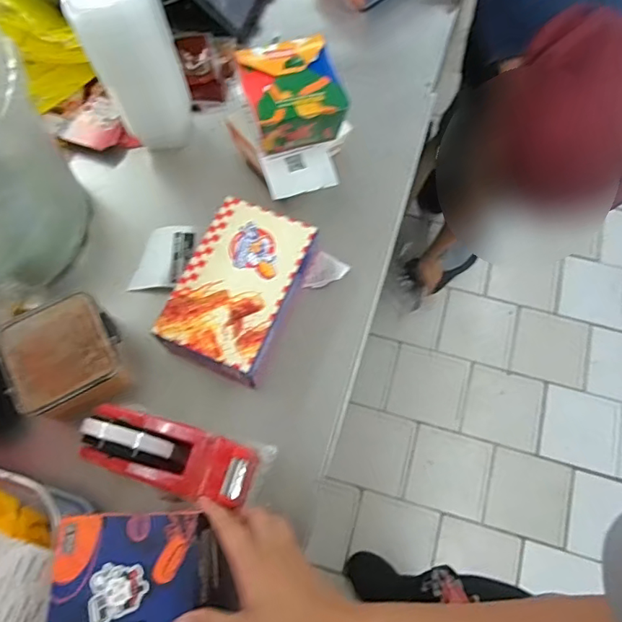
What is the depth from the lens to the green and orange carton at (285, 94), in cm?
57.9
